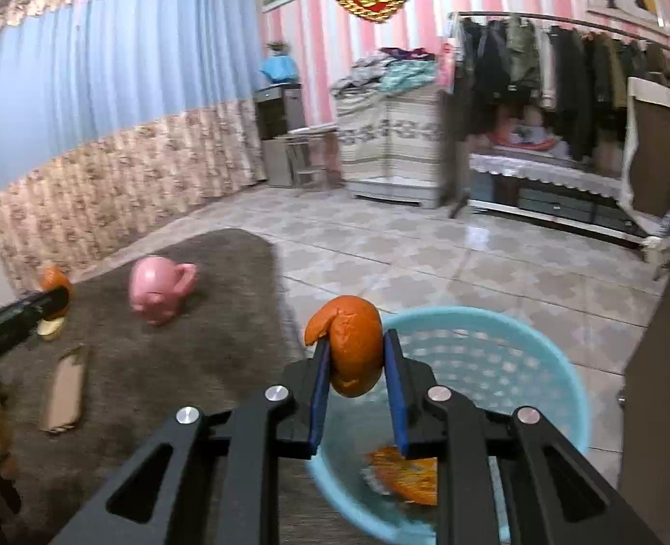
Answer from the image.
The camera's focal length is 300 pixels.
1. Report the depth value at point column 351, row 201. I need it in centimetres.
It's 220 centimetres away.
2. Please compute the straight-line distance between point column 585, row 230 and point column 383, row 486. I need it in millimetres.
Roughly 1872 millimetres in a straight line.
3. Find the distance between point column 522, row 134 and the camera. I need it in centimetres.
Roughly 159 centimetres from the viewpoint.
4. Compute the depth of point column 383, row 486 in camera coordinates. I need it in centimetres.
About 32 centimetres.
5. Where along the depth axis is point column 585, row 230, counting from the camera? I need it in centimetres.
The depth is 133 centimetres.
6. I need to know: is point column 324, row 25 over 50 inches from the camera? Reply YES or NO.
YES
